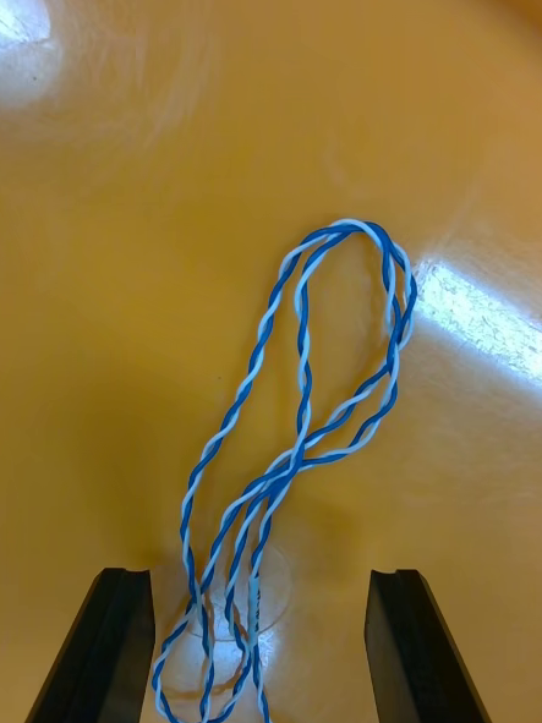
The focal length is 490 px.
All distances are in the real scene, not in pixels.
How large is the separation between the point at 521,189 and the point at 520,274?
0.018m

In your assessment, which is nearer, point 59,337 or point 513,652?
point 59,337

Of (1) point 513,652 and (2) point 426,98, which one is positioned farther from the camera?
(1) point 513,652

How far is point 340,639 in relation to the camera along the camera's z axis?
126mm

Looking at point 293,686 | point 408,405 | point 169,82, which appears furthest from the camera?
point 293,686

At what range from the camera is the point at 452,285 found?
102mm

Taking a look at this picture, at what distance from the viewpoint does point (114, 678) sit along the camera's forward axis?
82 mm

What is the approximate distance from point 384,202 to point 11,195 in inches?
2.84

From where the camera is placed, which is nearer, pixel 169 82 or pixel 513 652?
pixel 169 82

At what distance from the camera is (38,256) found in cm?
9.3

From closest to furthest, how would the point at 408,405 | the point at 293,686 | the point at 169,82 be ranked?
the point at 169,82 < the point at 408,405 < the point at 293,686

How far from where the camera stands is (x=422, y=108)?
3.61 inches

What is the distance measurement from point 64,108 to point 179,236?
0.100 feet

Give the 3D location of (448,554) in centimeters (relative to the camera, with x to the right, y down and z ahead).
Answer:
(4.4, 4.8, 12.2)

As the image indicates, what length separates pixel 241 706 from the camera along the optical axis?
0.424 feet

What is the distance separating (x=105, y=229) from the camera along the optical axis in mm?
93

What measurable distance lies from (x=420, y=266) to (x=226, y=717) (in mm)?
125

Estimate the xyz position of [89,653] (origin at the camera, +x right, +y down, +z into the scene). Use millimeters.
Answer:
(-31, 50, 83)

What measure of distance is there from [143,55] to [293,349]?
2.45 inches

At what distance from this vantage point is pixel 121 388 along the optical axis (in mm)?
102

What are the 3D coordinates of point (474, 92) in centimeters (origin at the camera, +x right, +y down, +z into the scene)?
(3.9, -5.2, 9.2)

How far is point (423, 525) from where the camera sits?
119 millimetres

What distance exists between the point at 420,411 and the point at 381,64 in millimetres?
71
